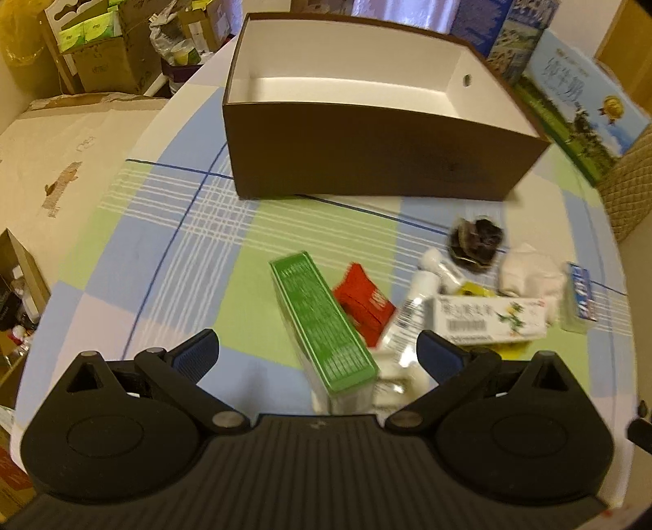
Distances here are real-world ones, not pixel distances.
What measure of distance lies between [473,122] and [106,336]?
0.382 metres

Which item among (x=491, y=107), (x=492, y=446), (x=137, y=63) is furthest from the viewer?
(x=137, y=63)

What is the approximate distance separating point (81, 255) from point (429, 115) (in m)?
0.366

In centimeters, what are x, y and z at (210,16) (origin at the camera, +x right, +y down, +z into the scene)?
(-34.8, -78.1, 70.6)

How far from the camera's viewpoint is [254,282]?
266 mm

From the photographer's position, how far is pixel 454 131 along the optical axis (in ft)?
0.776

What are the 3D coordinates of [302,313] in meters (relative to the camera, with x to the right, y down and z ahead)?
(-0.010, 0.033, 0.180)

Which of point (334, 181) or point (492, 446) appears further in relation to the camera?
point (334, 181)

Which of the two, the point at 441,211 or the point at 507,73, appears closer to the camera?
the point at 441,211

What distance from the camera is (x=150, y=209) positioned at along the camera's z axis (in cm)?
28.9

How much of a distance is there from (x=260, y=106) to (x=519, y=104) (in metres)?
0.314

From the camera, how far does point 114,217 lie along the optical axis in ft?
0.915

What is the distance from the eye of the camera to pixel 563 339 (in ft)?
0.873

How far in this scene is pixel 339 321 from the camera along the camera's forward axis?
0.568 feet

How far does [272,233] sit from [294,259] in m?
0.081

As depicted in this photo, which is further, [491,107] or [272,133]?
[491,107]

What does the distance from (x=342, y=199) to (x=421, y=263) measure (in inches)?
4.19

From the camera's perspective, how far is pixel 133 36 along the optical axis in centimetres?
66.6

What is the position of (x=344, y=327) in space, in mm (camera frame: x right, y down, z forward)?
(15, 39, 170)

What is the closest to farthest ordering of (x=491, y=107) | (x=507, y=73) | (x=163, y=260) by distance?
1. (x=163, y=260)
2. (x=491, y=107)
3. (x=507, y=73)

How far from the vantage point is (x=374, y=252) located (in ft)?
0.968

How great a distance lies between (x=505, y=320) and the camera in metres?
0.219

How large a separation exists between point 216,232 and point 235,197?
4.6 cm
